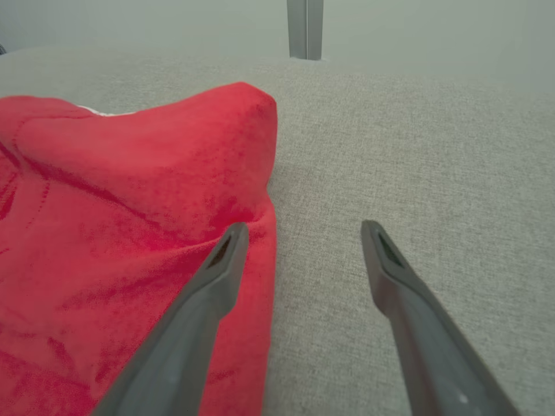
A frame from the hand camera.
what depth is pixel (228, 248) at
Answer: 3.7 inches, roughly.
Which sits further from the lens, pixel (242, 145) or pixel (46, 79)?
Answer: That's pixel (46, 79).
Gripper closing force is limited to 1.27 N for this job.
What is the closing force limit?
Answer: The closing force limit is 1.27 N.
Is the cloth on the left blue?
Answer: No, the cloth on the left is red.
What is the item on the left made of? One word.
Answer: Fabric
Depth-wise, which is further back, pixel (430, 326) or the garment @ (96, 231)?
Answer: The garment @ (96, 231) is further.
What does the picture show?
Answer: A red piece of fabric lies on a grey textured surface, with two dark gripper fingers in front and a grey post at the top.
